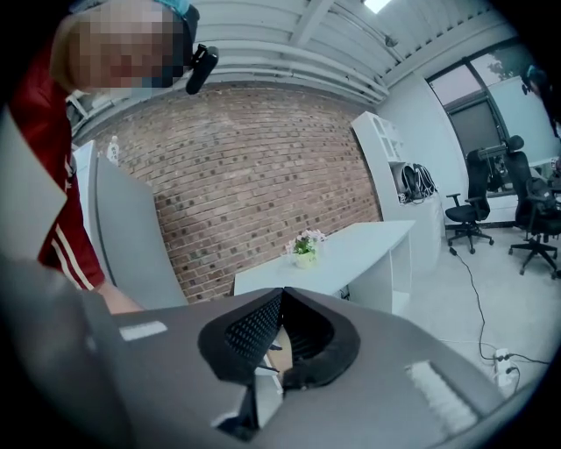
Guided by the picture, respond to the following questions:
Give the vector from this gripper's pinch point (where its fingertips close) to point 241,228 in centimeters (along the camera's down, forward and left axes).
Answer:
(-1.2, 80.0, 28.9)

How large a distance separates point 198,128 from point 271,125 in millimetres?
611

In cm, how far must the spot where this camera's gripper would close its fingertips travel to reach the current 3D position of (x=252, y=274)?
76.6

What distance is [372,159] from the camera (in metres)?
1.28

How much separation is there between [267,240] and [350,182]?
3.449 feet

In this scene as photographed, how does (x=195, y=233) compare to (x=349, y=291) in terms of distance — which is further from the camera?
(x=349, y=291)

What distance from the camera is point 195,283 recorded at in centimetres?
76.8

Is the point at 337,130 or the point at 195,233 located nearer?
the point at 195,233

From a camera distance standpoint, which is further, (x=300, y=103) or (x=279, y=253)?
(x=300, y=103)

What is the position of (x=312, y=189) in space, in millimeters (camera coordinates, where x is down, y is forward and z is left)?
(-286, 1124, -252)

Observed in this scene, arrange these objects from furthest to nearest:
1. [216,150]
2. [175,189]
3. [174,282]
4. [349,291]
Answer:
[349,291], [216,150], [175,189], [174,282]

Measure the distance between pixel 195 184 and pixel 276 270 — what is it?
0.79 meters

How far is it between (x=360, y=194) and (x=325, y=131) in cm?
79.5

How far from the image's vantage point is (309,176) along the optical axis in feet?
3.68

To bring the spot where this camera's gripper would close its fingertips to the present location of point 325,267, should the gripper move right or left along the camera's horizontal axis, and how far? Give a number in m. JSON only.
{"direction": "right", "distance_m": 0.214}

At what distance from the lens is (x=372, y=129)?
44.23 inches

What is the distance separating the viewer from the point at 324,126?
123.0 centimetres

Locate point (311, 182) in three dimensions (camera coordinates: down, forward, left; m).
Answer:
(-0.350, 1.125, -0.246)

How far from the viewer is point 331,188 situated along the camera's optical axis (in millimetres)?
1201

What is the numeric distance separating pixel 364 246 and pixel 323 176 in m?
0.76

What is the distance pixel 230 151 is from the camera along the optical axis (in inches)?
35.35

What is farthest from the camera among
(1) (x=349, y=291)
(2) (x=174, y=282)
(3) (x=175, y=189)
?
(1) (x=349, y=291)

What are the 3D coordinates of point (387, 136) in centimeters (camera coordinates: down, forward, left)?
(-105.1, 119.1, -126.8)

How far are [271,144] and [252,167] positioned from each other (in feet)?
0.92

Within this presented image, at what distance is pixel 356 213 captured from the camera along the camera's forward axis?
4.286ft

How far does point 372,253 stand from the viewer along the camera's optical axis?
0.57 m

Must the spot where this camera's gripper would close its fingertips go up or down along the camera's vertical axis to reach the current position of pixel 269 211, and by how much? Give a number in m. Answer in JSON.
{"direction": "up", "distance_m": 0.134}
